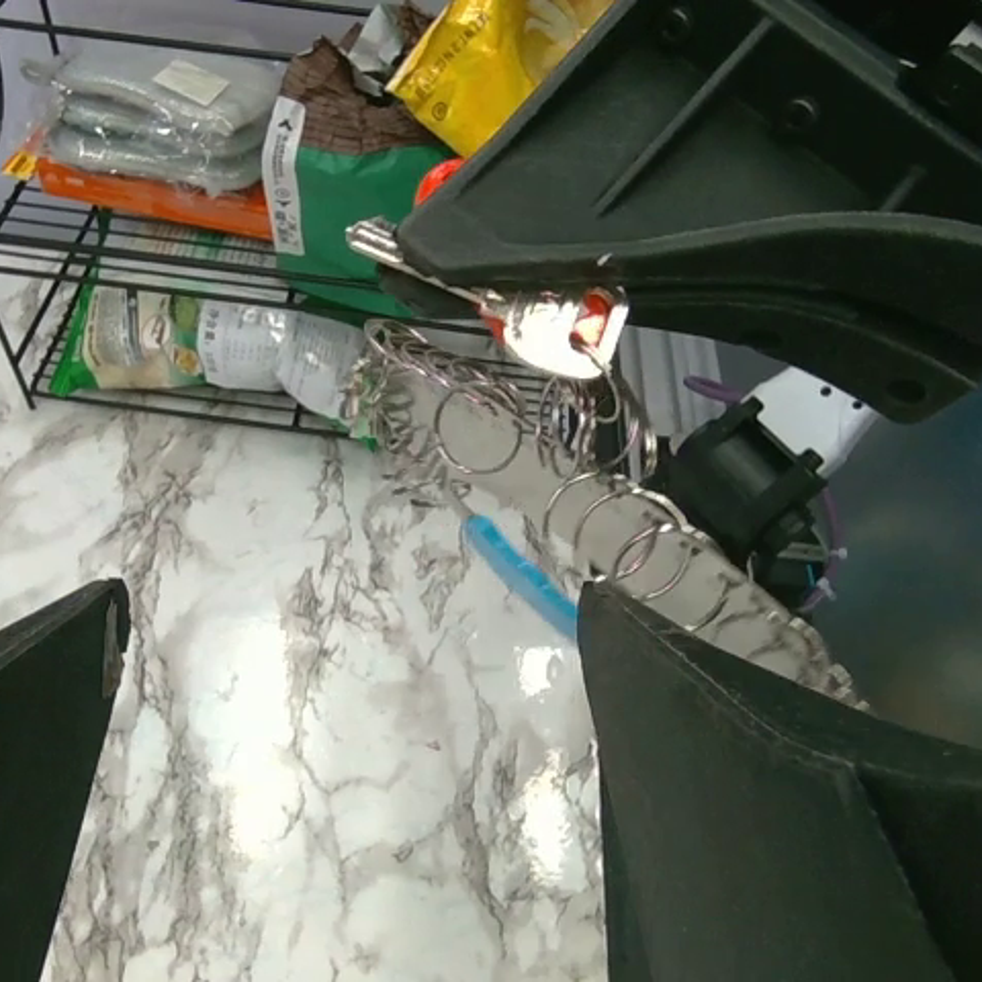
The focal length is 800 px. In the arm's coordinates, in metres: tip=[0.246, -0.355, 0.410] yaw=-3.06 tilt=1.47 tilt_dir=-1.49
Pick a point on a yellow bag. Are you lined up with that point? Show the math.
Yellow bag: pixel (485, 52)
Spot straight below the gripper: (345, 904)
Error right in the image ≈ 0.061 m
Error up in the image ≈ 0.357 m
Image right, in the arm's axes = (cos(yaw), sin(yaw)) = (cos(-3.06), sin(-3.06)) = (-0.997, -0.082)
Image up, in the arm's axes = (-sin(yaw), cos(yaw)) = (0.082, -0.997)
Move = error right · image right + error up · image up = 0.061 · (-0.997, -0.082) + 0.357 · (0.082, -0.997) = (-0.032, -0.361) m
New position = tip + move = (0.246, -0.355) + (-0.032, -0.361) = (0.214, -0.716) m
Distance to move = √((-0.032)² + (-0.361)²) = 0.362 m
Lined up (within 0.02 m)? 0.362 ≥ 0.02, so no
